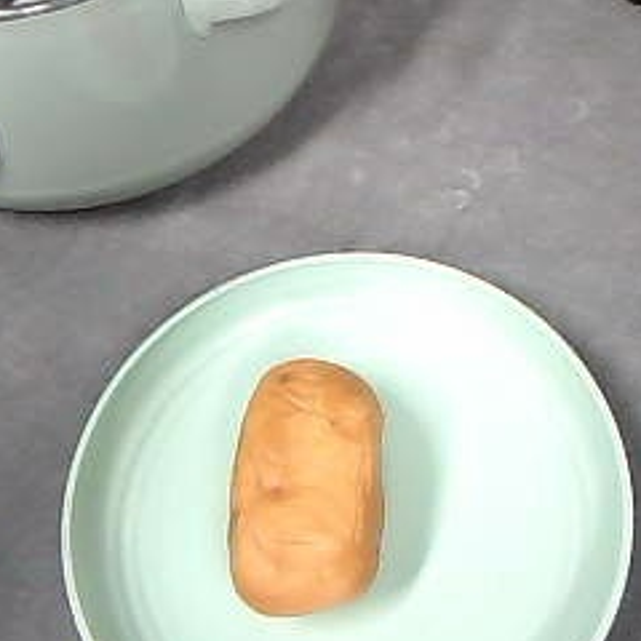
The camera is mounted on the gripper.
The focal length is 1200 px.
Looking at the picture, what's the actual width of the potato?
[A] 103 mm [B] 49 mm
[B]
Please, the length of the potato?
[A] 43 mm [B] 85 mm
[B]
How far does the potato lie from the point of view of this shot?
[A] 401 mm [B] 676 mm [C] 1919 mm [D] 1139 mm
[A]
